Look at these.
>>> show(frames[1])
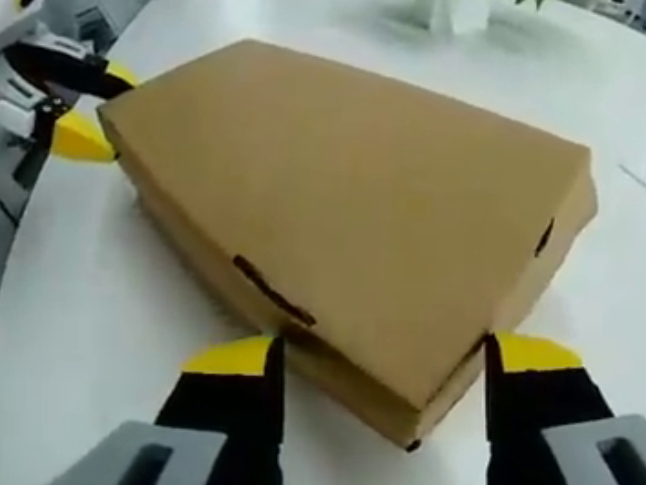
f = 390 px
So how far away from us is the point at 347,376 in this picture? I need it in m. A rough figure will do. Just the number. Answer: 0.11
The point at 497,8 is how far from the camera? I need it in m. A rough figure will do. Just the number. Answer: 0.68
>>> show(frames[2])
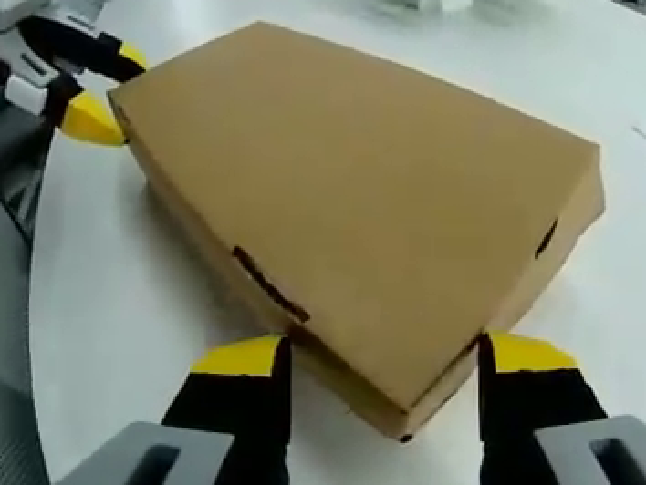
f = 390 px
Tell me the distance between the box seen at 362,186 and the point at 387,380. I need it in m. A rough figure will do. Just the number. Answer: 0.08
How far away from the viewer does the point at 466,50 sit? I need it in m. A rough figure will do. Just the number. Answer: 0.43
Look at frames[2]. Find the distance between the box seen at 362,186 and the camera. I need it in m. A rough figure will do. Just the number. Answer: 0.15
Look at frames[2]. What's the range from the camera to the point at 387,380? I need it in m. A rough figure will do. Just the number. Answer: 0.10
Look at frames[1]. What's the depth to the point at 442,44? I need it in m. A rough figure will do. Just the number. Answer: 0.51
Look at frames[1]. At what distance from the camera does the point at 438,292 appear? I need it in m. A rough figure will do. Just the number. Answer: 0.11
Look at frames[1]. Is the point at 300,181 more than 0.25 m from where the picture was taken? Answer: no
